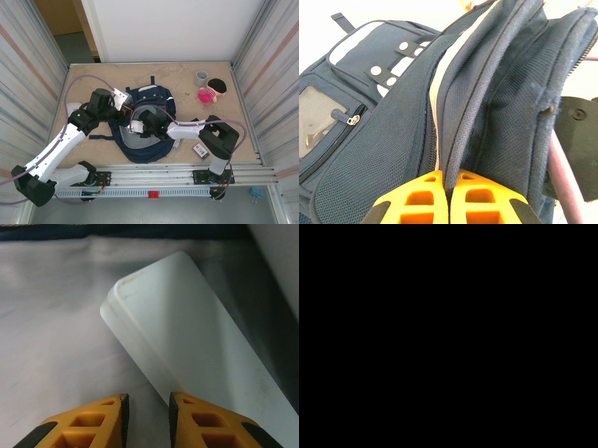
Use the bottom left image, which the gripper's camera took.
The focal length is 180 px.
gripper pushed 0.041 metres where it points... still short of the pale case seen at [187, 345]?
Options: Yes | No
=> No
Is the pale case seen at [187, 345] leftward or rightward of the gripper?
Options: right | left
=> right
